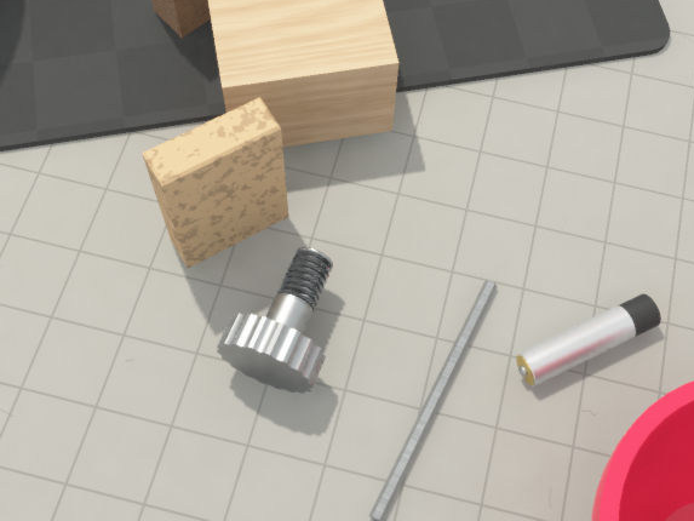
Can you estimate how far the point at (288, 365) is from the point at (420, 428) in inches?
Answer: 1.7
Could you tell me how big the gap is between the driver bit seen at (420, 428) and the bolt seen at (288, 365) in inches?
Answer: 1.2
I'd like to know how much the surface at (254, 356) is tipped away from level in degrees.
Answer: 90
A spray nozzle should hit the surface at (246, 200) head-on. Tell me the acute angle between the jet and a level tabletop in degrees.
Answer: 0
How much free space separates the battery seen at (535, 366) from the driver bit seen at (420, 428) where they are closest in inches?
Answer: 0.6
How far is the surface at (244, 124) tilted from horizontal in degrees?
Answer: 0
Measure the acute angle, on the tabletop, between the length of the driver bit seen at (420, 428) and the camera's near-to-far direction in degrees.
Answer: 26
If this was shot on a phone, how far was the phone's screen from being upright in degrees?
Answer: 65
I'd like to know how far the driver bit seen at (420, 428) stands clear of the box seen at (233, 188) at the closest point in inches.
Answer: 2.5
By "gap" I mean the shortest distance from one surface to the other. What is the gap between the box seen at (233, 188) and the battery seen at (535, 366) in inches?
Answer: 3.2
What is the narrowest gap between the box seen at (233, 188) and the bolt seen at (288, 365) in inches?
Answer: 0.7
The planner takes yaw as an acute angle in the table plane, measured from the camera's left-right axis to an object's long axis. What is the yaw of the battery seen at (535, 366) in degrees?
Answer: 26
